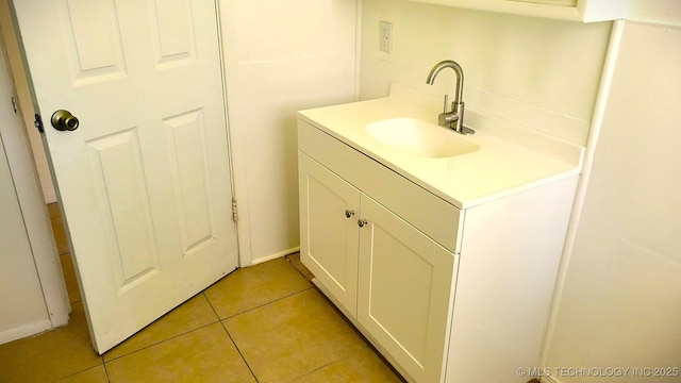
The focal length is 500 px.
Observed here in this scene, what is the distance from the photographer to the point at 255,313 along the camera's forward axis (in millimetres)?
2068

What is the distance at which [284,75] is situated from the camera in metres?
2.13

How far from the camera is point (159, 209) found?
6.20 feet

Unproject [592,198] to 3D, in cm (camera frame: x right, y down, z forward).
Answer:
(71, 2, 142)

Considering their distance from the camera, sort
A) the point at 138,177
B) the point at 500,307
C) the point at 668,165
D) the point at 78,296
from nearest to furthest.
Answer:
the point at 668,165 → the point at 500,307 → the point at 138,177 → the point at 78,296

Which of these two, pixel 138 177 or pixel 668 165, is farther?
pixel 138 177

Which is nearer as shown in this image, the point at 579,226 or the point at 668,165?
the point at 668,165

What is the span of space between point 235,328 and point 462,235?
112 centimetres

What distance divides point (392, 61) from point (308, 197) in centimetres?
66

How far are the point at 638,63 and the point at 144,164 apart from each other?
61.3 inches

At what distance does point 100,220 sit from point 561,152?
149 centimetres

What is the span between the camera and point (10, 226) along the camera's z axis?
1.77 meters

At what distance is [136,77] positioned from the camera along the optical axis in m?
1.67

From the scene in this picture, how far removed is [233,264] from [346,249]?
743 millimetres

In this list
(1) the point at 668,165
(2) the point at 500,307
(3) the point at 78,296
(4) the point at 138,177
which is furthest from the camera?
(3) the point at 78,296

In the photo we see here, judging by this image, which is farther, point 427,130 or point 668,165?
point 427,130

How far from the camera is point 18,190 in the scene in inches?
68.6

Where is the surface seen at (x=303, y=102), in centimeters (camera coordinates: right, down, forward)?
(-16, -40, 223)

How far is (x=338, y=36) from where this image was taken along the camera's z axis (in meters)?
2.19

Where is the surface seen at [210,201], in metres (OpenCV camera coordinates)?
(-0.55, 0.04, 2.10)

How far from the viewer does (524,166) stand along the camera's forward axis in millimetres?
1433

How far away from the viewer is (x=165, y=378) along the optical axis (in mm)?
1749

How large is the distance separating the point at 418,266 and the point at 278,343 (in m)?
0.76
